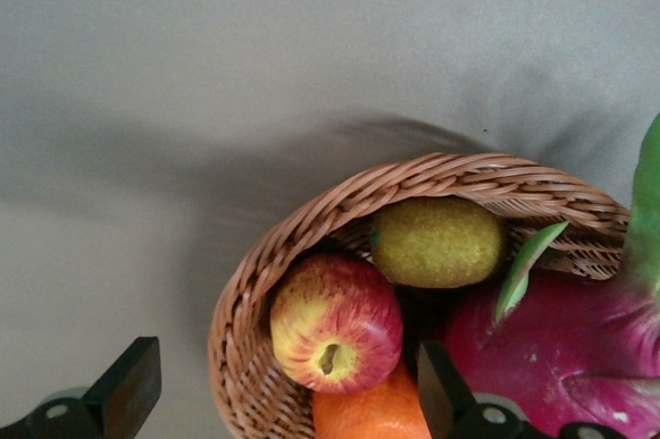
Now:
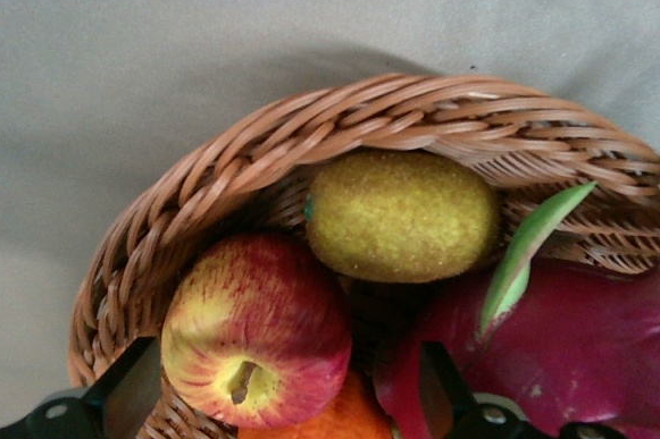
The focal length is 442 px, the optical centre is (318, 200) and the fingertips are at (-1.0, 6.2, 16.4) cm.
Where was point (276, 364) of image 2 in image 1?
[356, 345]
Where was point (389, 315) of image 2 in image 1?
[424, 313]
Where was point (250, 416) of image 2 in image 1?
[334, 384]
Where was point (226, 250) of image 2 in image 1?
[314, 266]
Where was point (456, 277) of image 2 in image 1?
[477, 283]
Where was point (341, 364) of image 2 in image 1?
[398, 345]
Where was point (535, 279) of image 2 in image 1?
[532, 284]
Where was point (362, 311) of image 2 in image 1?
[404, 310]
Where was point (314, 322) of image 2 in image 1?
[382, 316]
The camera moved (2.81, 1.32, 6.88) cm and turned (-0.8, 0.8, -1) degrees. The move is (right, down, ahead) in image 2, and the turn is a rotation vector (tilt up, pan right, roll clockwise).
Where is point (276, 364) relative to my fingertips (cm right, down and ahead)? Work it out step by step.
In image 1: (356, 345)
Lens distortion: small
With the camera's turn undone = (356, 345) rotated by (0.8, -0.8, 1) degrees = (347, 339)
Parallax in x = 347 - 276 = 71 px
Pixels from centre = 347 - 318 = 29 px
Depth = (focal length * move right - pixels from centre * move ahead) / parallax = (442 * 2.81 - 29 * 6.88) / 71 = (1242.02 - 199.52) / 71 = 1042.5 / 71 = 14.7 cm
Right of the camera = (x - centre x) * depth / focal length = (276 - 318) * 14.7 / 442 = -1.4 cm
Down from the camera = (y - centre y) * depth / focal length = (364 - 200) * 14.7 / 442 = 5.5 cm
From the fingertips = (right, down, depth) - fingertips = (-1.4, 5.5, 14.7) - (-1.0, 6.2, 16.4) = (-0.4, -0.7, -1.7) cm
Between the fingers? yes
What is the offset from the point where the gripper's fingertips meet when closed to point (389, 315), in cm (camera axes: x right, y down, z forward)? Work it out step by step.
In image 1: (424, 313)
Lens distortion: small
With the camera's turn undone = (424, 313) rotated by (0.8, -0.8, 1) degrees = (415, 308)
Parallax in x = 415 - 389 = 26 px
Pixels from centre = 415 - 318 = 97 px
Depth = (focal length * move right - pixels from centre * move ahead) / parallax = (442 * 2.81 - 97 * 6.88) / 26 = (1242.02 - 667.36) / 26 = 574.66 / 26 = 22.1 cm
Right of the camera = (x - centre x) * depth / focal length = (389 - 318) * 22.1 / 442 = 3.6 cm
Down from the camera = (y - centre y) * depth / focal length = (315 - 200) * 22.1 / 442 = 5.8 cm
From the fingertips = (right, down, depth) - fingertips = (3.6, 5.8, 22.1) - (-1.0, 6.2, 16.4) = (4.6, -0.4, 5.7) cm
Between the fingers? no
